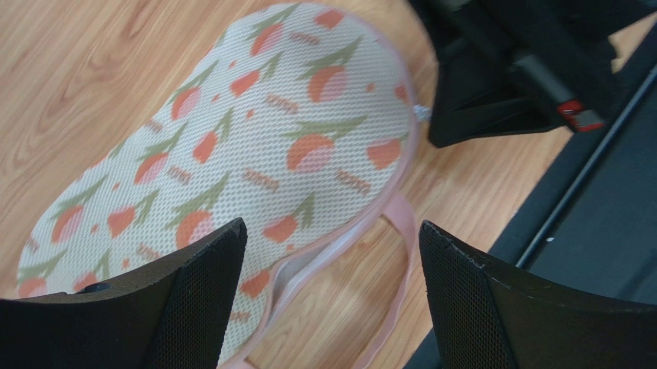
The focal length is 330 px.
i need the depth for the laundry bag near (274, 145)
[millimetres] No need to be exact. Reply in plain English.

It's about 202 mm away.

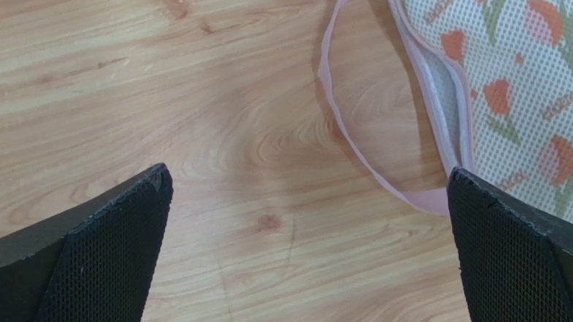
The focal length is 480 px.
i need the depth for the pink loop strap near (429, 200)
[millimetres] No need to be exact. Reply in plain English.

It's about 341 mm away.

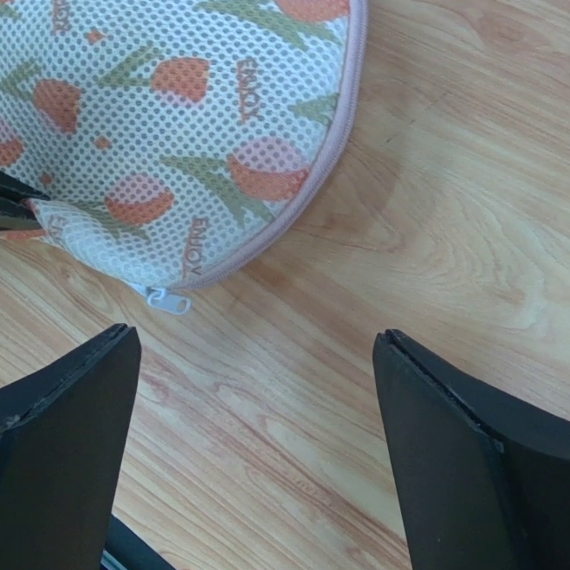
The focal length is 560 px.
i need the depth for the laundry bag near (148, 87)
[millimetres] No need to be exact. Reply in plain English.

It's about 202 mm away.

